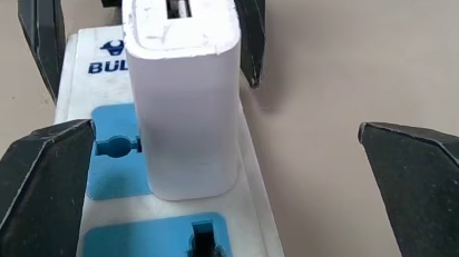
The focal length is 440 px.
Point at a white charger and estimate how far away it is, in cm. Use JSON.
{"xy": [182, 29], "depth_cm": 9.6}
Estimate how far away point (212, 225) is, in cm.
10.7
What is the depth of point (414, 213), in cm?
8.1
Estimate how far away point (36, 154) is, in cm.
7.3
